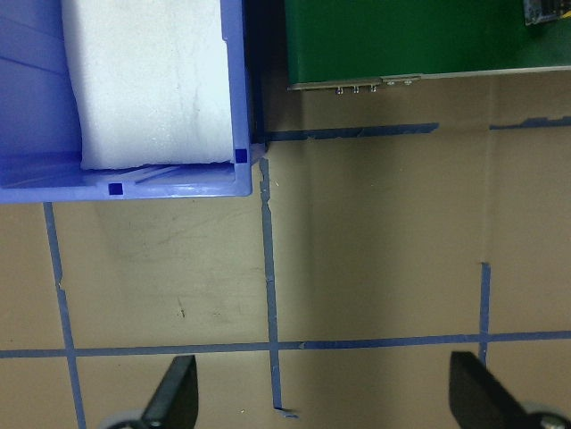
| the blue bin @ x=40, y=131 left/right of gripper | Left |
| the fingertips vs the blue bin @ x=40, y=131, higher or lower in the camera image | Lower |
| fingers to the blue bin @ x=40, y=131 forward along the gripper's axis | 211 millimeters |
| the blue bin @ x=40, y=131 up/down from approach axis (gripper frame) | 107 millimeters up |
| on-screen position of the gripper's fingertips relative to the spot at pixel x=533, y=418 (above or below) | Above |
